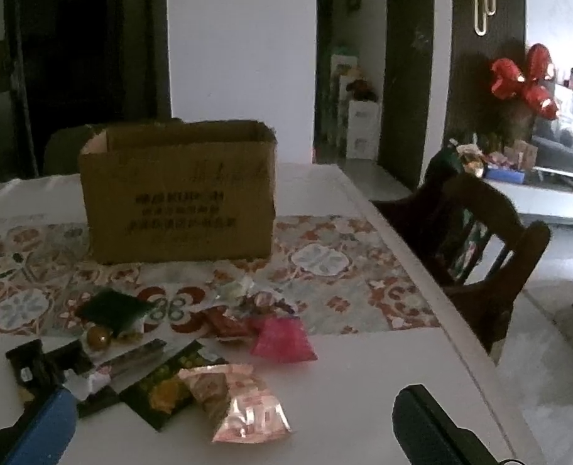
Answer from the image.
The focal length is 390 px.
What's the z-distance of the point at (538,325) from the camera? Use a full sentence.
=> From the viewpoint of this photo, the point at (538,325) is 1573 mm away.
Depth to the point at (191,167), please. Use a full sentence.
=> As far as I can tell, the point at (191,167) is 417 mm from the camera.
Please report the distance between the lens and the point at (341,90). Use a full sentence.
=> The distance from the camera to the point at (341,90) is 3758 mm.
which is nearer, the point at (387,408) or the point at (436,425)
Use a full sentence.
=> Between the point at (387,408) and the point at (436,425), the one closer to the camera is the point at (436,425).
